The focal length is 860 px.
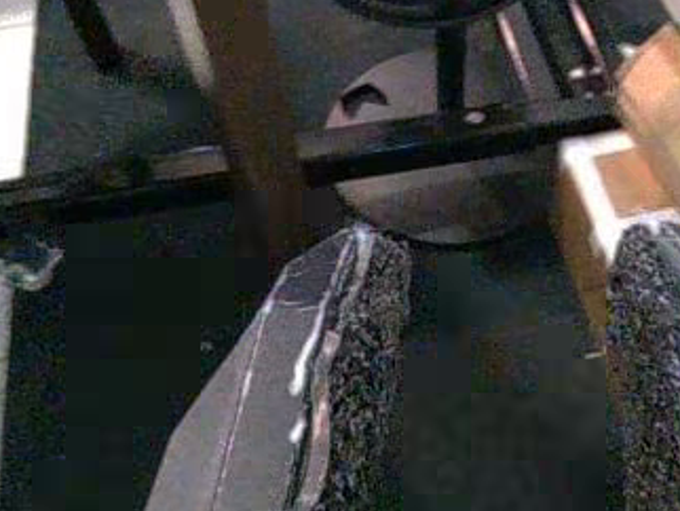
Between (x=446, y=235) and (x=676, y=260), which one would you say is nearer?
(x=676, y=260)

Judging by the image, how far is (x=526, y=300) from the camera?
3.217 ft

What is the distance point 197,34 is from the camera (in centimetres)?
50.1

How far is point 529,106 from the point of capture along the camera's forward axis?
0.95 meters

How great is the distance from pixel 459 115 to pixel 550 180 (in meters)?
0.16

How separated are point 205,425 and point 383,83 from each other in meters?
1.09

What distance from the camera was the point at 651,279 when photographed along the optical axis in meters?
0.09

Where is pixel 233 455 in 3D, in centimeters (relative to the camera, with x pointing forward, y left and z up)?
(7.4, 0.8, -1.6)

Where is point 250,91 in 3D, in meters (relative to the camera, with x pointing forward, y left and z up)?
(0.549, 0.055, 0.104)

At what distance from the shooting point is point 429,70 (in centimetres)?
114.5

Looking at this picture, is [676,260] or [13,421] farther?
[13,421]

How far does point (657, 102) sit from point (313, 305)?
83.4 cm

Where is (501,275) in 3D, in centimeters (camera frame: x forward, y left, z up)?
(100.0, -18.9, -2.3)

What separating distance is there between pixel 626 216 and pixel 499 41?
1.157 feet

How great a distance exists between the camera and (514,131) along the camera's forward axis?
0.94 meters

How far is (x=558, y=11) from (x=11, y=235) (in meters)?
0.72

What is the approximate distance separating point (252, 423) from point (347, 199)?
987 millimetres

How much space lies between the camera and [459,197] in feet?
3.42

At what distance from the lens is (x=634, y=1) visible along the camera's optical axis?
1.18 metres

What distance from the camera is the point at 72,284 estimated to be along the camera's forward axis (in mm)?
1063
